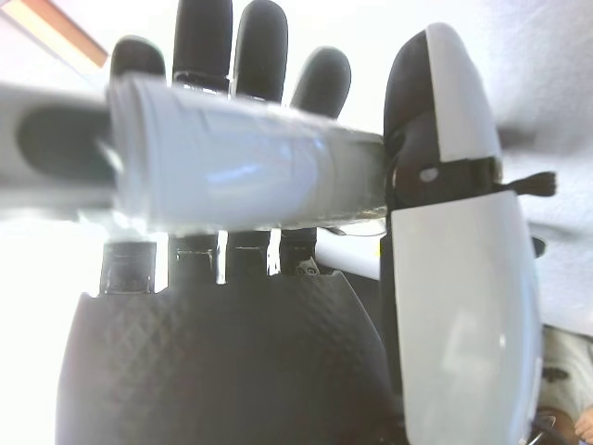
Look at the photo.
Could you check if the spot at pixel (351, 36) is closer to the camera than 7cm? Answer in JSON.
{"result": false}

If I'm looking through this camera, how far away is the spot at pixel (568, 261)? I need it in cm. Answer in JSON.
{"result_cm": 27.1}

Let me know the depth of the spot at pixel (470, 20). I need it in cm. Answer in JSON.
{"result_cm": 11.6}

